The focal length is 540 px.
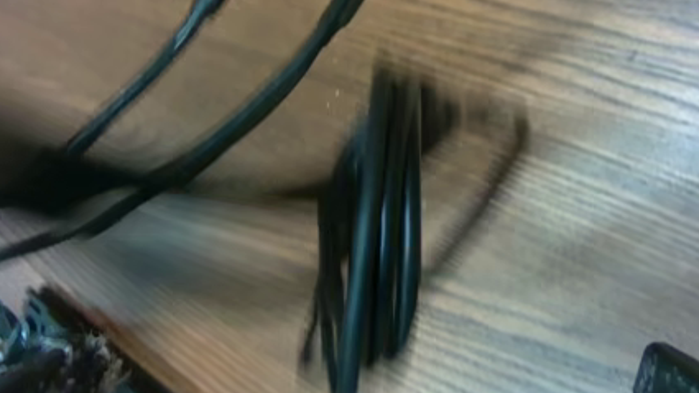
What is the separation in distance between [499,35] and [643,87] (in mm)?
83

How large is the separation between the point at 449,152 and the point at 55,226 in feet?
1.467

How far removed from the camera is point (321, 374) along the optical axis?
37.6 centimetres

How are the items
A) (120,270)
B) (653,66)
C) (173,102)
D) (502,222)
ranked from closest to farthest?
(653,66) → (502,222) → (173,102) → (120,270)

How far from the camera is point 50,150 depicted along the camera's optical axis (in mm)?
572

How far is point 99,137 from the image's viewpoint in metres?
0.519

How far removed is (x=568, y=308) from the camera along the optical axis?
28.1 cm

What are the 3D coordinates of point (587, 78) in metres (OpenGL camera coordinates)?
(0.125, 0.062, -0.270)

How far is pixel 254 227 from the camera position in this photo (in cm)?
40.9

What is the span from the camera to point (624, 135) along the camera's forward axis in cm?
26.1

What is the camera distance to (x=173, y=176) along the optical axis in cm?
45.9

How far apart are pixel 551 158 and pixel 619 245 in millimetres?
56

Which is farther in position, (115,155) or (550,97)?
(115,155)

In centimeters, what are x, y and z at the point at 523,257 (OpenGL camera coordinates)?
(9.7, -3.4, -29.3)

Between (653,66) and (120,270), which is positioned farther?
(120,270)

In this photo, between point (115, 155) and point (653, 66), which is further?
point (115, 155)

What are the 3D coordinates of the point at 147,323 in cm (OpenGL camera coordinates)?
(-17.7, -11.1, -48.5)

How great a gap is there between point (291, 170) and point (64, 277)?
12.58 inches

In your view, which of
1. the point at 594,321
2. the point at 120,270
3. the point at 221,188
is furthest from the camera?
the point at 120,270

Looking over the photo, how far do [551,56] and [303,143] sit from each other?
17.7cm

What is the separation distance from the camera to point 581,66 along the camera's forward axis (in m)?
0.271

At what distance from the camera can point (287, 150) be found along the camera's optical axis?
1.270 feet

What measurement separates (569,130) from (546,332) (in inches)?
4.34
